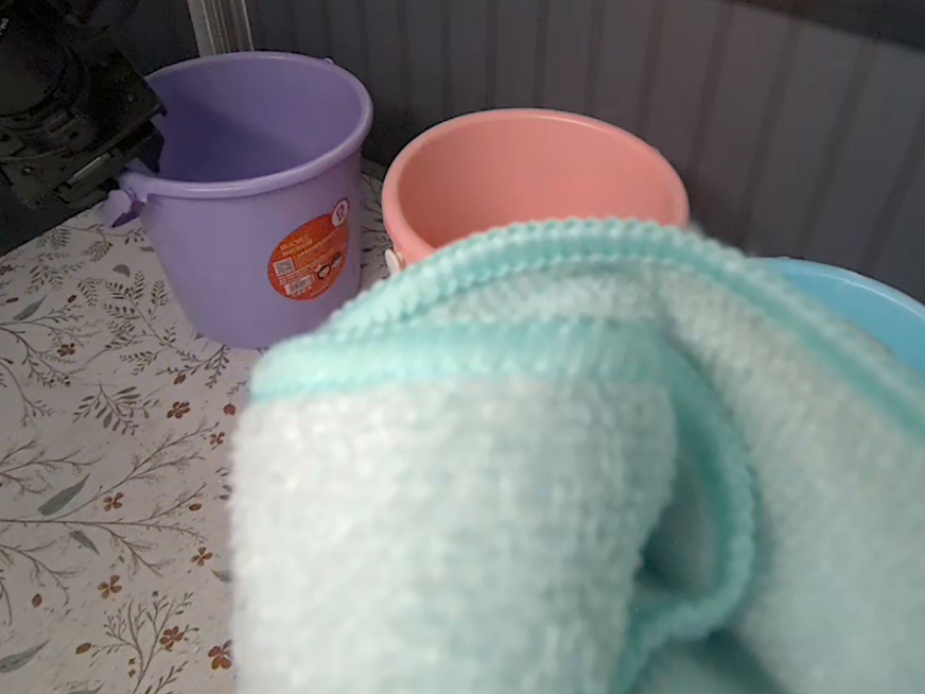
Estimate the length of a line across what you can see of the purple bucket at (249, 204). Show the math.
Real size ≈ 24.1 cm
Edge pixels: (224, 343), (247, 52)
Apparent size = √((247 - 224)² + (343 - 52)²) = 292 px
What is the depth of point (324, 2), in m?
0.836
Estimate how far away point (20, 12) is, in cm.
36.1
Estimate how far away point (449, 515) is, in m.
0.055
